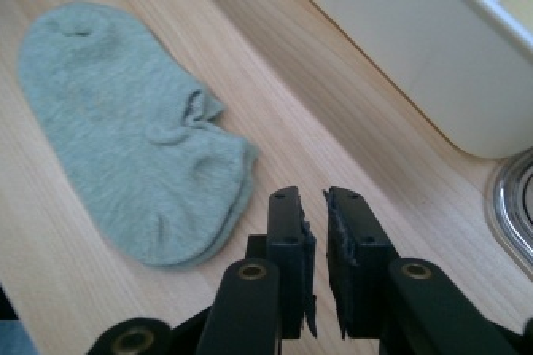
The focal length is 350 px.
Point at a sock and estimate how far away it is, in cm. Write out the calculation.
Position in the image: (156, 166)
Edge pixels: (70, 179), (196, 81)
Size in pixels = sqrt((196 - 70)**2 + (179 - 81)**2) = 160 px
Actual size ~ 8.4 cm
Distance = focal length * actual size / size in pixels = 350 * 8.4 / 160 = 18.4 cm
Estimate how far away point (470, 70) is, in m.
0.127
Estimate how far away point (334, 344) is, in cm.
15.6
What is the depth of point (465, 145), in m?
0.163
